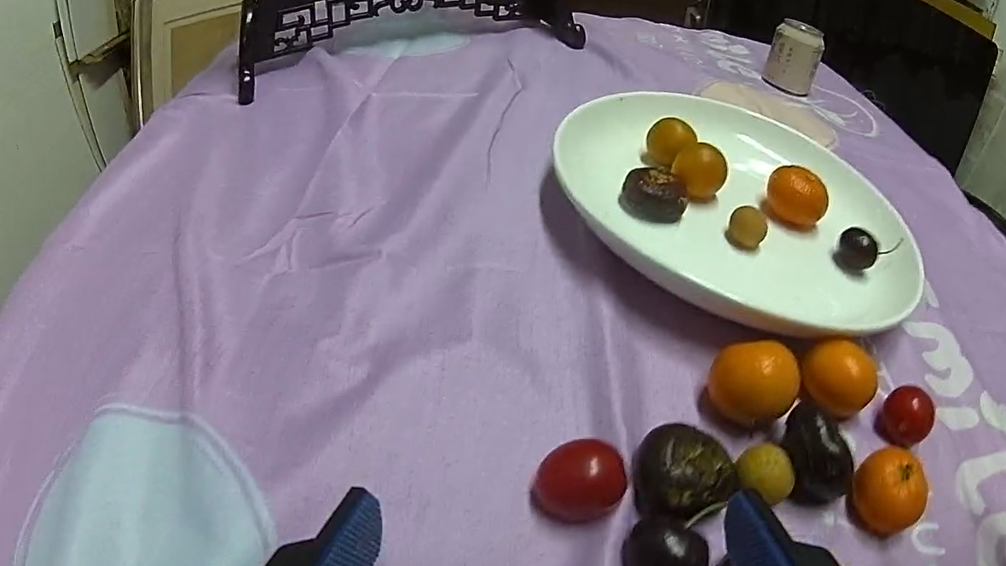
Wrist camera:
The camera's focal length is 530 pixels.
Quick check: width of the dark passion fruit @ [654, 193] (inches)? The dark passion fruit @ [654, 193] is approximately 1.6 in in width.
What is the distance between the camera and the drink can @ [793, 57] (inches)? Relative to the camera, the drink can @ [793, 57] sits at a depth of 20.1 in.
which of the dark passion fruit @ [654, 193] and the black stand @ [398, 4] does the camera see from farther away Of the dark passion fruit @ [654, 193] and the black stand @ [398, 4], the one with the larger depth is the black stand.
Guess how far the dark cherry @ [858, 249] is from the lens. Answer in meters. From the viewpoint of this photo, the dark cherry @ [858, 249] is 0.285 m away.
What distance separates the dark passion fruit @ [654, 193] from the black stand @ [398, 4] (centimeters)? Going straight from the dark passion fruit @ [654, 193] to the black stand @ [398, 4] covers 41.3 cm.
